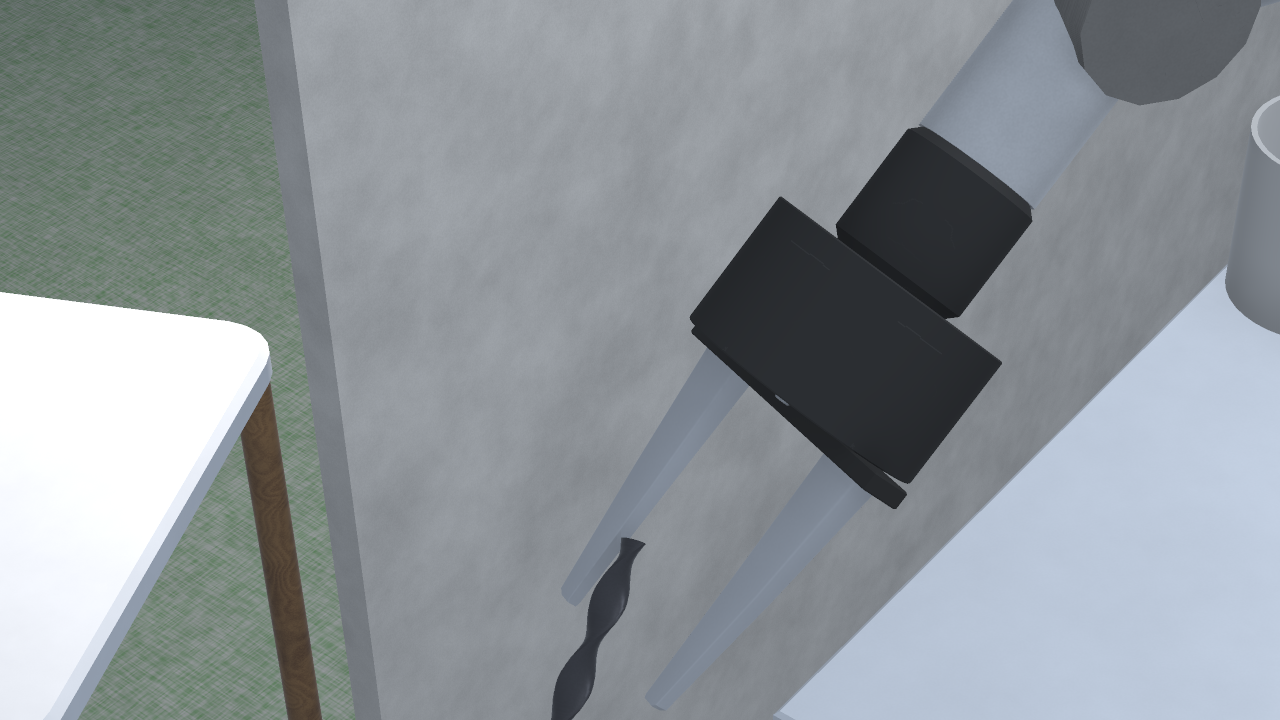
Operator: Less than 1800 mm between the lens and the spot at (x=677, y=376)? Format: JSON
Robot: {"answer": true}
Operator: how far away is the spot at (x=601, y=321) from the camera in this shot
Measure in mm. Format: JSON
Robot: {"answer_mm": 1190}
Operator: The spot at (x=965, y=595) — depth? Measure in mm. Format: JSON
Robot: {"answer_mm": 1014}
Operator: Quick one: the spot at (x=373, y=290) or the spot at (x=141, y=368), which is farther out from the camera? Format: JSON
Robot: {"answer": "spot at (x=141, y=368)"}
